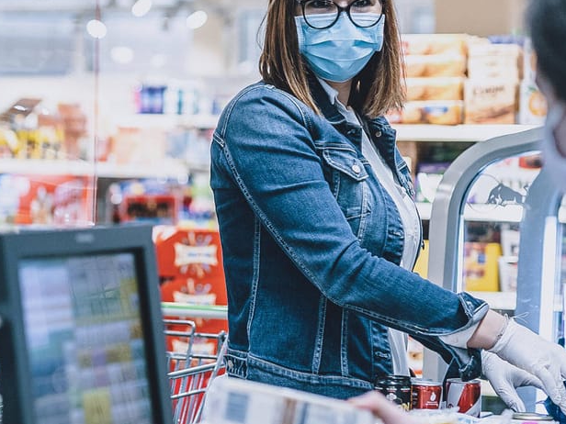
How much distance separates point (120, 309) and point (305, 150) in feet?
3.17

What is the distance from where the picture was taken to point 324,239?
220 cm

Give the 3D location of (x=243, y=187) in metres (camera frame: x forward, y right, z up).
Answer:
(2.28, -0.08, 0.05)

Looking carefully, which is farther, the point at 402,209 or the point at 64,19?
the point at 64,19

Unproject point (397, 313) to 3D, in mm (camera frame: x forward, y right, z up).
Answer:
(2189, 215, -191)

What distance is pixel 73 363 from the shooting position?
1281 millimetres

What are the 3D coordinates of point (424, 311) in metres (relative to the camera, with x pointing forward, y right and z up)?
(2.17, 0.26, -0.19)

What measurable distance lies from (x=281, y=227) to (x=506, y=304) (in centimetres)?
275

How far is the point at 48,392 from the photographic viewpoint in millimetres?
1242

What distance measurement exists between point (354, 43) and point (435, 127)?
3.13 m

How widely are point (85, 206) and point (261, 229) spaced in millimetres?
3307

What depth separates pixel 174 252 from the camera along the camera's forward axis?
6033 millimetres

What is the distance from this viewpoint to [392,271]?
86.2 inches

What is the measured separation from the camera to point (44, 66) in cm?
684

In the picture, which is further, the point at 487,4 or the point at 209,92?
the point at 209,92

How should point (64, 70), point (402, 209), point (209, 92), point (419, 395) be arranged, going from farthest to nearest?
point (209, 92)
point (64, 70)
point (402, 209)
point (419, 395)

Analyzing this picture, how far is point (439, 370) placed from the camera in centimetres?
306

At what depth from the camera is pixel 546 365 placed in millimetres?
2085

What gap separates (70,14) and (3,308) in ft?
45.9

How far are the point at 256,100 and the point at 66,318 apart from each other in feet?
3.62

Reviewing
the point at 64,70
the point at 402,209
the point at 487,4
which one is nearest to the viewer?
the point at 402,209

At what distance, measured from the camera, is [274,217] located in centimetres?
224

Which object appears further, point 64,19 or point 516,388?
point 64,19
